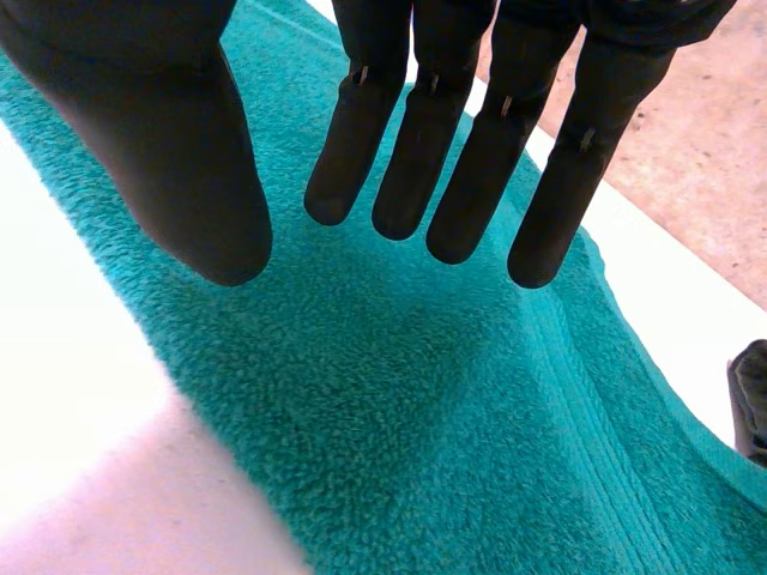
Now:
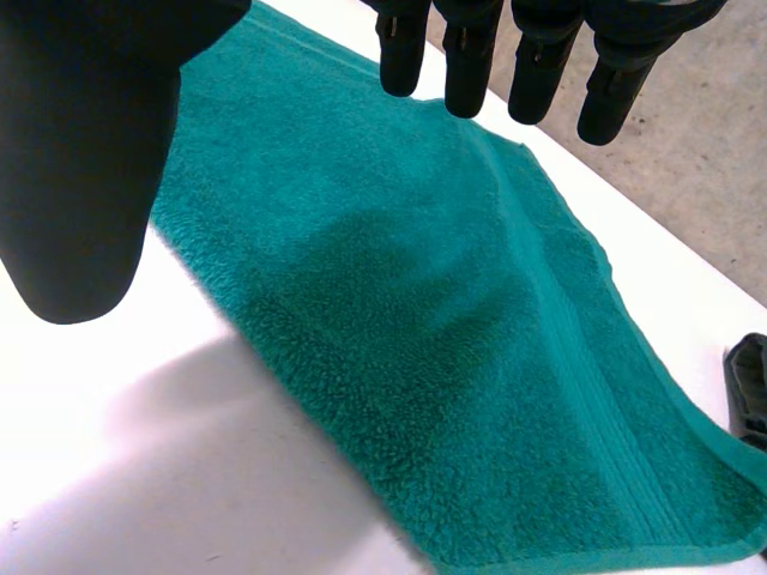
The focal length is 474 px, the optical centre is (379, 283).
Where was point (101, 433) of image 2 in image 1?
out of view
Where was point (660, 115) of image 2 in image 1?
[660, 109]
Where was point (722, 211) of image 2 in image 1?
[724, 212]
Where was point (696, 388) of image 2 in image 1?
[695, 399]
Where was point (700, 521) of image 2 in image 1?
[704, 559]
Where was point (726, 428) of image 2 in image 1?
[733, 445]
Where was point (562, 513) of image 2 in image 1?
[535, 549]
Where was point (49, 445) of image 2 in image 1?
out of view
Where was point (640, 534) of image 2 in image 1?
out of view
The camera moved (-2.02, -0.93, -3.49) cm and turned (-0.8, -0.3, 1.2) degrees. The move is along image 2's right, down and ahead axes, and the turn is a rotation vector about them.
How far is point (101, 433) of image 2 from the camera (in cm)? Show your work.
Match in image 1: out of view, so can't triangulate
Estimated depth ≈ 13.6 cm
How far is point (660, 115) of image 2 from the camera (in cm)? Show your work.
Match in image 1: (660, 109)
Lens distortion: small
With the camera's turn undone = (660, 109) rotated by (0.8, 0.3, -1.2) degrees = (661, 95)
Parallax in y = 95 - 115 = -20 px
Pixels from centre = 95 - 283 = -188 px
Depth = (focal length × move down - pixels from centre × move ahead) / parallax = (474 × (-0.93) - (-188) × (-3.49)) / (-20) = (-440.82 - 656.12) / (-20) = -1096.94 / (-20) = 54.8 cm
